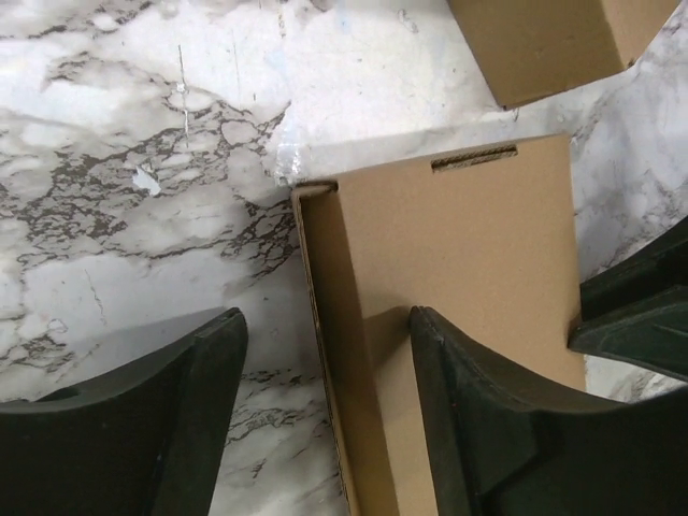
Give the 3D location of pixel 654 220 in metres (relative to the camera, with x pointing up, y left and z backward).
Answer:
(0.032, -0.232, -0.316)

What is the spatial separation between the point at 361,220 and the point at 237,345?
56 millimetres

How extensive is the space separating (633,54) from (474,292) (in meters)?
0.11

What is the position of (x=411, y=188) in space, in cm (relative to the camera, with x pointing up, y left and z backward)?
(2.6, -2.2, -14.8)

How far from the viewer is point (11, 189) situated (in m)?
0.12

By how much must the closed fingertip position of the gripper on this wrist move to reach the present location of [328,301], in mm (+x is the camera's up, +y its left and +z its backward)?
(4, 0, -9)

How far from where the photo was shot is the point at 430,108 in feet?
0.62

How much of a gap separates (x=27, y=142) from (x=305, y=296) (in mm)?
99

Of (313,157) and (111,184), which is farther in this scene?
(313,157)

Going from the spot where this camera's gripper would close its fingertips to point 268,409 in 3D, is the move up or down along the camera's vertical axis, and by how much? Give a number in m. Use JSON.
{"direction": "down", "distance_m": 0.037}

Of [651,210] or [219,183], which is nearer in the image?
[219,183]

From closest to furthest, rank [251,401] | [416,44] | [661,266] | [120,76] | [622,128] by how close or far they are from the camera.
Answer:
[120,76] → [251,401] → [416,44] → [661,266] → [622,128]

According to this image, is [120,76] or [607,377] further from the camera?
[607,377]

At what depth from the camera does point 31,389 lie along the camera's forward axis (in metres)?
0.12

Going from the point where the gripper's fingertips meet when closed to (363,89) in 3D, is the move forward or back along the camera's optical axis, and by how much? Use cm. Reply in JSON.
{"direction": "forward", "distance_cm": 2.2}

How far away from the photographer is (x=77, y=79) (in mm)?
120

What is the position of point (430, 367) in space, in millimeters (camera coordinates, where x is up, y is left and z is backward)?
(-29, -23, -116)

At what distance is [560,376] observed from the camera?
207 mm

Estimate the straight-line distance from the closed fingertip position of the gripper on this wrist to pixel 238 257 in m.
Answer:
0.04

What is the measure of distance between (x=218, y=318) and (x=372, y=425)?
69 mm

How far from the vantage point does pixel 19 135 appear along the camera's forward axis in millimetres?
115

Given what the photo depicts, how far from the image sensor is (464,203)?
0.16m

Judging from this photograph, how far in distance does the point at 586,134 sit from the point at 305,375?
22.5 cm

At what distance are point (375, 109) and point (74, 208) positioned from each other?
11.6cm

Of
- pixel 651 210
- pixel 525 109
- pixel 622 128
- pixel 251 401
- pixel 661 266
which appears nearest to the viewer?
pixel 251 401

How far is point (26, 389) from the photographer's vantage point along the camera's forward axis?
0.12 m

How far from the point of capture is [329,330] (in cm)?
16.3
